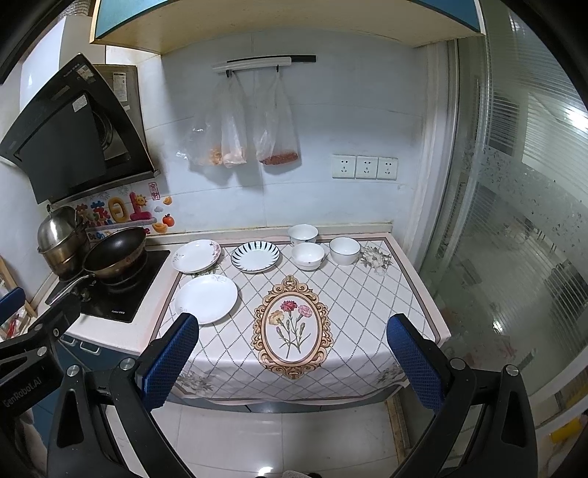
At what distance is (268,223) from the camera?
3.026 feet

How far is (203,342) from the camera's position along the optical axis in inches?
21.33

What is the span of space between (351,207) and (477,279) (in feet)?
1.837

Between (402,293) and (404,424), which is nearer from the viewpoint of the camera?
(402,293)

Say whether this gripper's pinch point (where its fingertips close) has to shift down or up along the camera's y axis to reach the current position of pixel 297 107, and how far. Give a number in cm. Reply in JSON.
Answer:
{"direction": "up", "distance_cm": 50.8}

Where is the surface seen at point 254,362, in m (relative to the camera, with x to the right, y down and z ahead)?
(-0.093, 0.276, 0.501)

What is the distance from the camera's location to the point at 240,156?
64.6 centimetres

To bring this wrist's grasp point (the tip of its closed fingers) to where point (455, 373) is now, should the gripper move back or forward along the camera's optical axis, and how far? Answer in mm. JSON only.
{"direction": "back", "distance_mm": 69}

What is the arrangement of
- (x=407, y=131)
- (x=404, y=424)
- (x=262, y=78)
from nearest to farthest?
(x=262, y=78) < (x=407, y=131) < (x=404, y=424)

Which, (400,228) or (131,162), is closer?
(131,162)

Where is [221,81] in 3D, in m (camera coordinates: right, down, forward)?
(-0.230, -0.546, 0.567)

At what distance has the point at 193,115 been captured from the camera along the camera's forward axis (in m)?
0.638

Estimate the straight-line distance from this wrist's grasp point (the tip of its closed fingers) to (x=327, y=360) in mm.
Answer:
448

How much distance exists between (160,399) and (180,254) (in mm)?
880

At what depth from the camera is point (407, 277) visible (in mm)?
718

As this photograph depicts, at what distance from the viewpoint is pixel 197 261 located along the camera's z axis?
2.728 feet

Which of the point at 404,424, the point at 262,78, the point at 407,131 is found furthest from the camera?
the point at 404,424

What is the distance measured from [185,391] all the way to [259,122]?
37.26 inches

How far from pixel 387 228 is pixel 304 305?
0.543 meters

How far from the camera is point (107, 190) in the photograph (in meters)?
0.764

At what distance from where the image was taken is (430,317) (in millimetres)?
568

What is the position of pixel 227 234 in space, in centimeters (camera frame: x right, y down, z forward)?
(-27.3, -6.3, 92.7)

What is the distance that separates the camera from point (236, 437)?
851mm

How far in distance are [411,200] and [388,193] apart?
4.94 inches

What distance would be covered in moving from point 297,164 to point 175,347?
779mm

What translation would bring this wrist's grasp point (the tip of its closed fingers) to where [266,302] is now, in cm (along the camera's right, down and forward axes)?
(-7.8, 12.3, 53.2)
